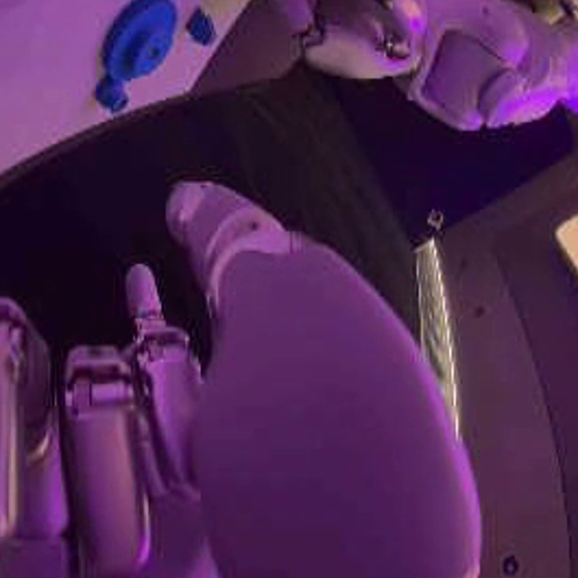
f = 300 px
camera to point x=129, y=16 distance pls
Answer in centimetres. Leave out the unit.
14
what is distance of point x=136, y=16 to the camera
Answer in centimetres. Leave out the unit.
14
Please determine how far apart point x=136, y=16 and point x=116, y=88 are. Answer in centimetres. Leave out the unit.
5
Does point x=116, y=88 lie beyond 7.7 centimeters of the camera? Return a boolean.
true
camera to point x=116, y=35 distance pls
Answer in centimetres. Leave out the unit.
14
